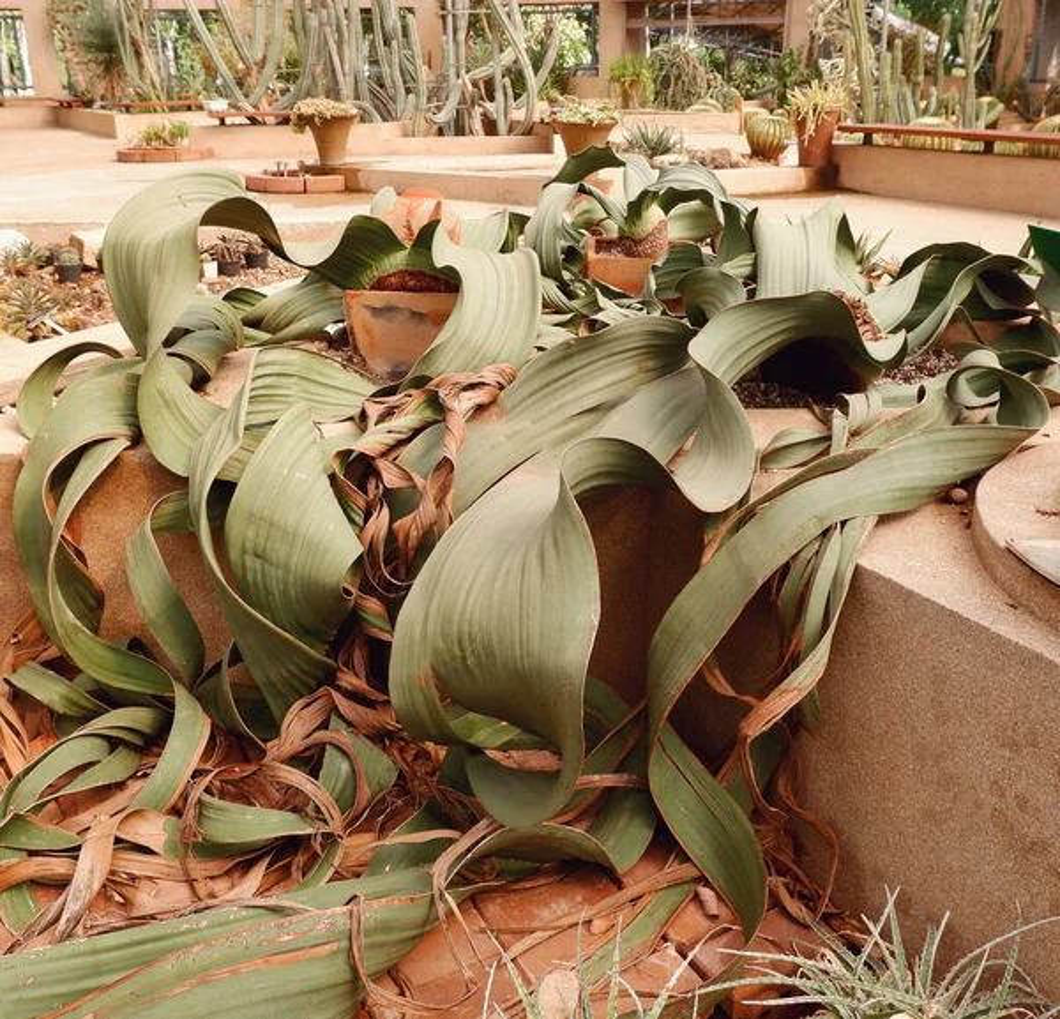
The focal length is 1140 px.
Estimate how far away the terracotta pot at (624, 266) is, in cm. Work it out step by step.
Edges: (585, 248), (649, 274)
Physical size: about 11.7 cm
Size in the image = sqrt((649 - 585)^2 + (274 - 248)^2) = 69 px
Distance = focal length * physical size / size in the image = 1140 * 11.7 / 69 = 193.3 cm
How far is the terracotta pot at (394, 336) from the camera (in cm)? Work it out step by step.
Edges: (344, 305), (455, 305)
Physical size: about 15.8 cm
Size in the image = 455 - 344 = 111 px
Distance = focal length * physical size / size in the image = 1140 * 15.8 / 111 = 162.3 cm
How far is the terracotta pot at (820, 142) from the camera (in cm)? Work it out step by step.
Edges: (821, 115), (821, 168)
Physical size: about 28.6 cm
Size in the image = 168 - 115 = 53 px
Distance = focal length * physical size / size in the image = 1140 * 28.6 / 53 = 615.2 cm
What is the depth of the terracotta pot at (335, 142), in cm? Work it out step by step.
Edges: (333, 117), (333, 167)
Physical size: about 29.9 cm
Size in the image = 167 - 117 = 50 px
Distance = focal length * physical size / size in the image = 1140 * 29.9 / 50 = 681.7 cm
